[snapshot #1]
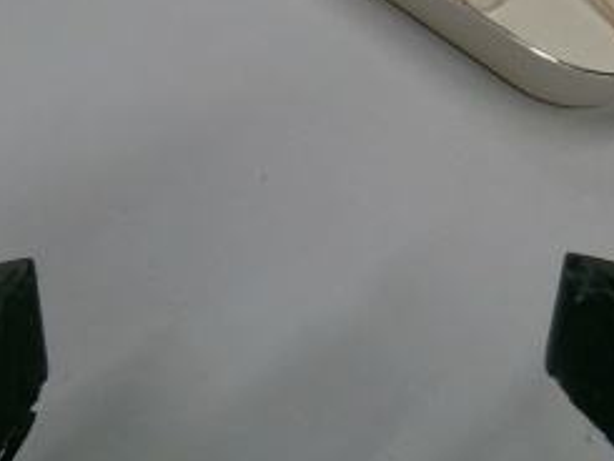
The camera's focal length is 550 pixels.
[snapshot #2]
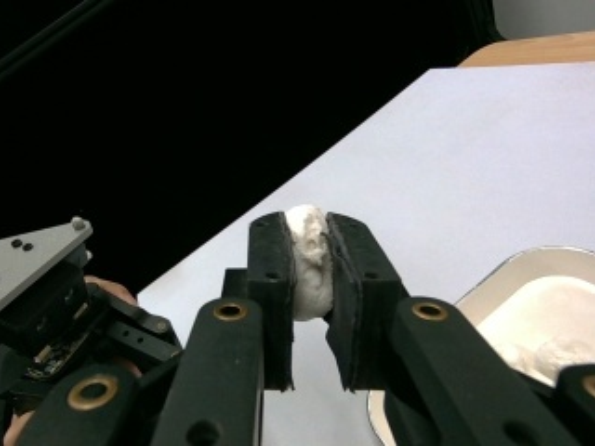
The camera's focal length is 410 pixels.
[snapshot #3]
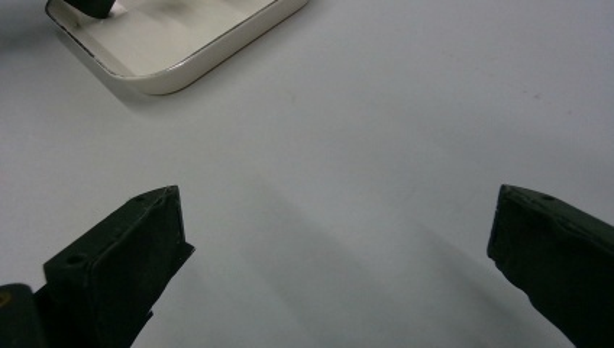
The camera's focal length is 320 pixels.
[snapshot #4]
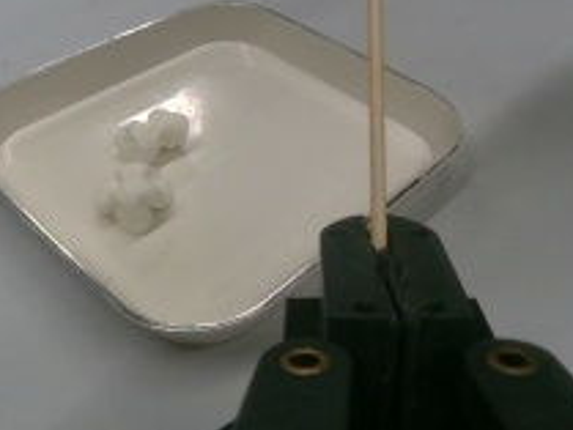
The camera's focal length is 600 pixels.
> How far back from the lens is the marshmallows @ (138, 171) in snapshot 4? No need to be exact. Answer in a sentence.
The marshmallows @ (138, 171) in snapshot 4 sits about 209 millimetres away.
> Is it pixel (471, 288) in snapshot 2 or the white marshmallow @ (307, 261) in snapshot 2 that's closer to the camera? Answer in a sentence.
That's the white marshmallow @ (307, 261) in snapshot 2.
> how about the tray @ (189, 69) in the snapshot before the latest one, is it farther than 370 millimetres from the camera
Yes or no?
no
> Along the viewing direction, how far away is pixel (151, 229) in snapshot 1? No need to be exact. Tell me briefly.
Maybe 140 millimetres.
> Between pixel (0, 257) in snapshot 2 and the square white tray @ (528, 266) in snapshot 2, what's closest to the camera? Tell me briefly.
Closer: pixel (0, 257) in snapshot 2
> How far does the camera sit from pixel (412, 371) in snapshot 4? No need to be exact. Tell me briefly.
75 millimetres, roughly.
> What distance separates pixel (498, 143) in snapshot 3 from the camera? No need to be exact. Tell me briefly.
Close to 136 millimetres.
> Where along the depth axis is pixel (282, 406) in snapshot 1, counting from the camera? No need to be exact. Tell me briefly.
120 millimetres, roughly.
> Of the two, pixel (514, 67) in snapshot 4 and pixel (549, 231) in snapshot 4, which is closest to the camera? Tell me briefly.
Pixel (549, 231) in snapshot 4, by the look of it.
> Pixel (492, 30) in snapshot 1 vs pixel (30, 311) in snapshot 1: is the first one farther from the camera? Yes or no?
yes
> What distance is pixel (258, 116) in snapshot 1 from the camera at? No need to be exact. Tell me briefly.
Close to 167 millimetres.
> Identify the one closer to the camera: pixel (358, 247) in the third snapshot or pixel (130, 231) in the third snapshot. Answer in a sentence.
It's pixel (130, 231) in the third snapshot.
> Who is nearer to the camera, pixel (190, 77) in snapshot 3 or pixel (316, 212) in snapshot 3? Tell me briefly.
pixel (316, 212) in snapshot 3
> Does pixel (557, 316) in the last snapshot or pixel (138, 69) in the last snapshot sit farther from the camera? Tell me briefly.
pixel (138, 69) in the last snapshot
